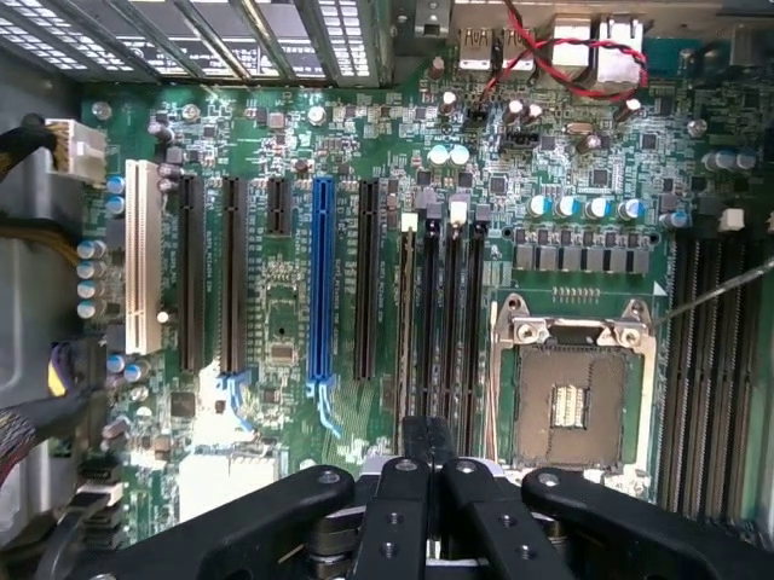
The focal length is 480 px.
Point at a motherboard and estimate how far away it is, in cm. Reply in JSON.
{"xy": [279, 195], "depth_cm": 21.0}
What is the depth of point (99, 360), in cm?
21.6
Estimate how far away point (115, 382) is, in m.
0.21
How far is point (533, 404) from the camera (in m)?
0.22
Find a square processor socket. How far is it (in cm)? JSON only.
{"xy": [569, 400], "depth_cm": 22.0}
